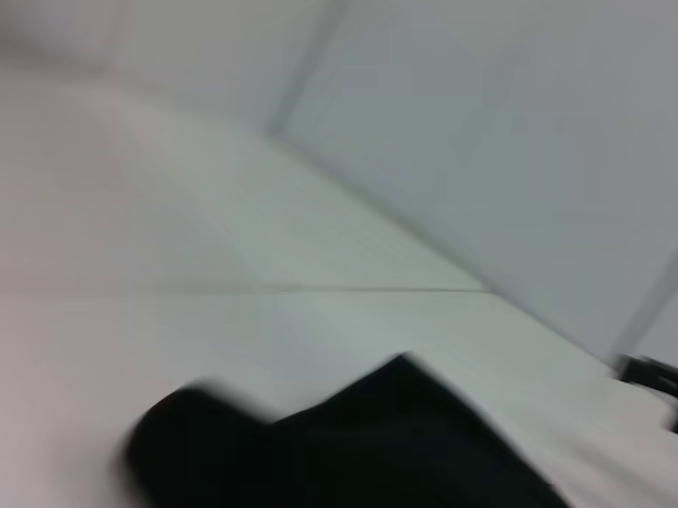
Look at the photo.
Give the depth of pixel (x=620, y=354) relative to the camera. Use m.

0.924

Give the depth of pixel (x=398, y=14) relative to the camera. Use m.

1.176

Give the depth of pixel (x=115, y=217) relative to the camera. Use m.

0.537

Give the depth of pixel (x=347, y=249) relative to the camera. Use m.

0.796

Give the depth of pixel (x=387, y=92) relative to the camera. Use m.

1.181

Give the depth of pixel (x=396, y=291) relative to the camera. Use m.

0.755

